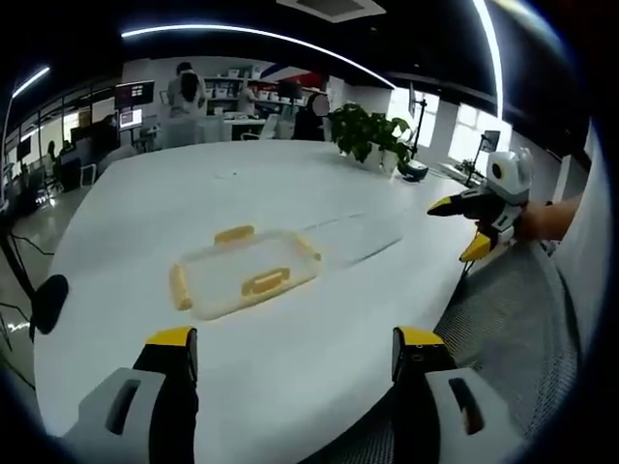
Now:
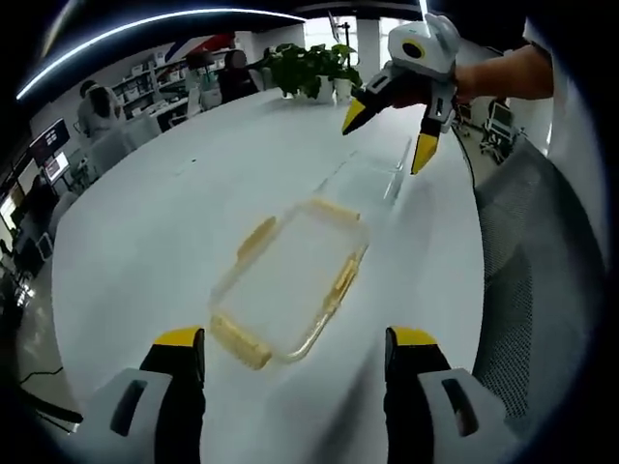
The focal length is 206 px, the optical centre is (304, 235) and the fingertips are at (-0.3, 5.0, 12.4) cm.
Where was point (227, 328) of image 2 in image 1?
[179, 277]
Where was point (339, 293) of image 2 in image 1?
[260, 291]
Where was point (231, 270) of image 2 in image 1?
[206, 248]
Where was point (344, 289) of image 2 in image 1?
[268, 293]
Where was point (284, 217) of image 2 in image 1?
[263, 233]
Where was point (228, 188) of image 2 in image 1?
[245, 203]
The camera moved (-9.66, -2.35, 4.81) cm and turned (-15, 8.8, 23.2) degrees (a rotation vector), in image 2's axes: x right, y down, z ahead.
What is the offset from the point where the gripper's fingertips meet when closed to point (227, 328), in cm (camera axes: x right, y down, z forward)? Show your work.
In image 1: (179, 277)
Lens distortion: too large to triangulate
Depth by eye ≈ 17.0 cm
Right of the camera ≈ -7.3 cm
Down from the camera ≈ 8.8 cm
From the fingertips = (right, down, depth) - fingertips = (-7.3, 8.8, 17.0) - (-0.3, 5.0, 12.4) = (-7.0, 3.8, 4.6) cm
Between the fingers? no
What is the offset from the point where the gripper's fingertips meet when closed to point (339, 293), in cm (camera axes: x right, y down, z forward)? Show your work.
In image 1: (260, 291)
Lens distortion: small
Without the rotation = (260, 291) rotated by (15, -8.8, -23.2) degrees = (244, 257)
Shift in x = 244 - 339 = -95 px
Pixels from centre = 244 - 304 = -60 px
Depth = (focal length * move right - pixels from centre * move ahead) / shift = (206 * (-9.66) - (-60) * 4.81) / (-95) = (-1989.96 - (-288.6)) / (-95) = -1701.36 / (-95) = 17.9 cm
Right of the camera ≈ 3.2 cm
Down from the camera ≈ 5.3 cm
From the fingertips = (right, down, depth) - fingertips = (3.2, 5.3, 17.9) - (-0.3, 5.0, 12.4) = (3.5, 0.3, 5.5) cm
Between the fingers? no
